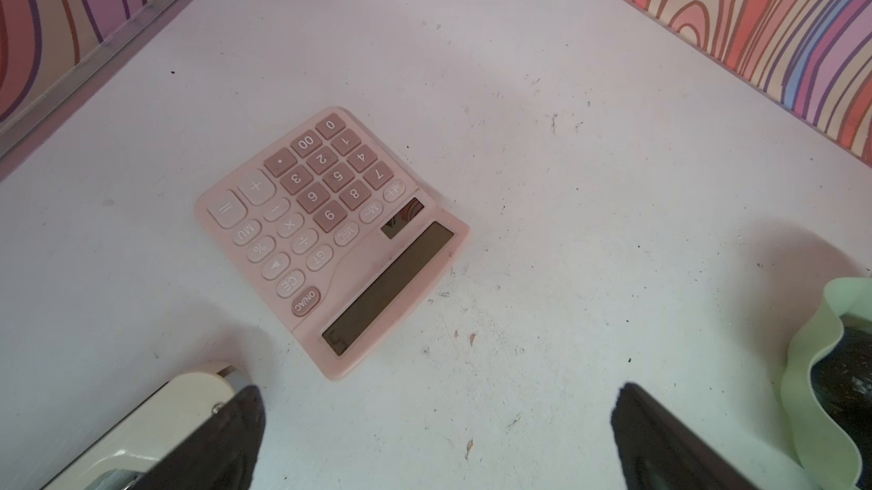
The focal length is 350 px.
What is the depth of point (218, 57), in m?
0.268
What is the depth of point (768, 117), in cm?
42.7
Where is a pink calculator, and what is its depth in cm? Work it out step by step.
Location: (329, 227)
Edge pixels: (269, 146), (407, 314)
Apparent span = √((407 − 269)² + (314 − 146)²) = 217 px
Real span ≈ 14.4 cm
Depth = focal length × real span / apparent span = 350 × 14.4 / 217 = 23.2 cm
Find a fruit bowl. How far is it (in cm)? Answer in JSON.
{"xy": [816, 434], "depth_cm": 24.9}
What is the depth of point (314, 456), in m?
0.209
